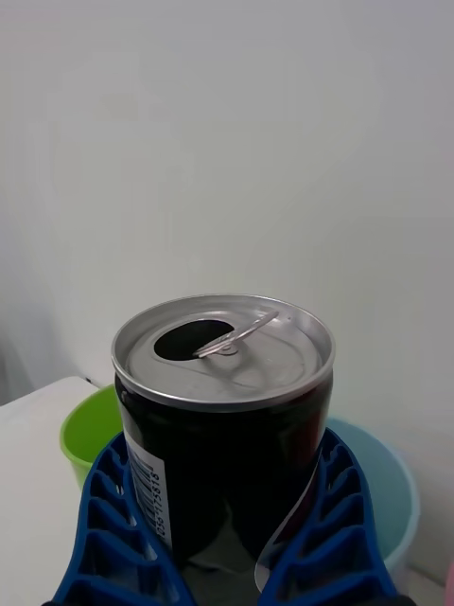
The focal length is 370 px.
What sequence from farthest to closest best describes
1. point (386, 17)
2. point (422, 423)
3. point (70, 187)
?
1. point (70, 187)
2. point (422, 423)
3. point (386, 17)

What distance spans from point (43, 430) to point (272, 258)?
63.1 centimetres

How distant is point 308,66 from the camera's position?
32.8 centimetres

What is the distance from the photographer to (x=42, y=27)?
1.875 ft

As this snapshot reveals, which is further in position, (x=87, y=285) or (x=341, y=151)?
(x=87, y=285)

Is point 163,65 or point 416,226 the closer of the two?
point 416,226

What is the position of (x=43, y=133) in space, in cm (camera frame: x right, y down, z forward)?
(-32.3, -31.2, 66.5)

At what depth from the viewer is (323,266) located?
1.244ft

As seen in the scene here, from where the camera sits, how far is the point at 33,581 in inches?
17.82

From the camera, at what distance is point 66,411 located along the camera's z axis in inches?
32.52

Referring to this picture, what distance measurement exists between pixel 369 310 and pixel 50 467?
1.979 ft

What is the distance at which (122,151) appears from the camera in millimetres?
537

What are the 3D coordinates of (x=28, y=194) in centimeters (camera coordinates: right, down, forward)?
(-41.2, -23.6, 78.2)

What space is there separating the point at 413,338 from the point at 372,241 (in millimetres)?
96

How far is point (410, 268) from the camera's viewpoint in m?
0.322

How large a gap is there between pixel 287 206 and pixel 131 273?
325 millimetres

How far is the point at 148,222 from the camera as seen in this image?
21.63 inches

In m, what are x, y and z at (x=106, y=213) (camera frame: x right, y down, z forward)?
(-0.193, -0.153, 0.615)

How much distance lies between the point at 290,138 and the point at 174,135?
0.554 ft

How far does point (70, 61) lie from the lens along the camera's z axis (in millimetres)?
549

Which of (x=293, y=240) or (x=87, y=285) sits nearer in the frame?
(x=293, y=240)

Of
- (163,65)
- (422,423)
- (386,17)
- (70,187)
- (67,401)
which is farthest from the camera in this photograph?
(67,401)

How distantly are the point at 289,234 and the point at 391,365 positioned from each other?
0.549 feet
